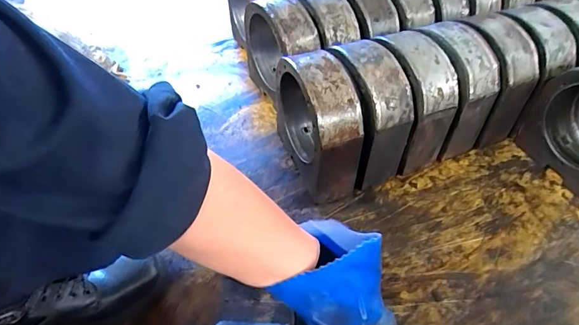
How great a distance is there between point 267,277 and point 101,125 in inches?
7.35

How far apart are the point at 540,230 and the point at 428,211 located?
0.205m

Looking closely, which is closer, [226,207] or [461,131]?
[226,207]

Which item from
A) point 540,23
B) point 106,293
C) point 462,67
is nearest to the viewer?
point 106,293

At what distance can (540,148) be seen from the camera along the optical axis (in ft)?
2.602

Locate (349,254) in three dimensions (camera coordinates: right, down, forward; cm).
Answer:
(5.4, 8.3, 34.4)

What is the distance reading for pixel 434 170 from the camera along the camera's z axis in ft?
2.658

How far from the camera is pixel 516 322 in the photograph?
591 millimetres

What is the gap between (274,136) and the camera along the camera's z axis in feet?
2.872

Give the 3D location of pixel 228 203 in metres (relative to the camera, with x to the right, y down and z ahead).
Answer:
(-0.047, 0.032, 0.302)

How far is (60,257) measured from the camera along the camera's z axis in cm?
46.9

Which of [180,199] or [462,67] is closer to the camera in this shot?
[180,199]

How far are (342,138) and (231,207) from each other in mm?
364

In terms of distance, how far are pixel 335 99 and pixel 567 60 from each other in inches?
19.64

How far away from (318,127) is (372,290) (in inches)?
12.16

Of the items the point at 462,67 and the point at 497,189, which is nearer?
the point at 462,67

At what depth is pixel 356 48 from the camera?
2.354 feet

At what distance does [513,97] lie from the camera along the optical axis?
2.456 ft

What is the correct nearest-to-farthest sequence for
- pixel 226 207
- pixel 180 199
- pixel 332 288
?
pixel 180 199 → pixel 226 207 → pixel 332 288

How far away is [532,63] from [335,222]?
0.606 m

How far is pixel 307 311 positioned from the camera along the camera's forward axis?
369 millimetres

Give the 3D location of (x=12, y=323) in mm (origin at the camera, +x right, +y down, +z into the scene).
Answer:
(-360, 210, 516)

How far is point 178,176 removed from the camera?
10.31 inches
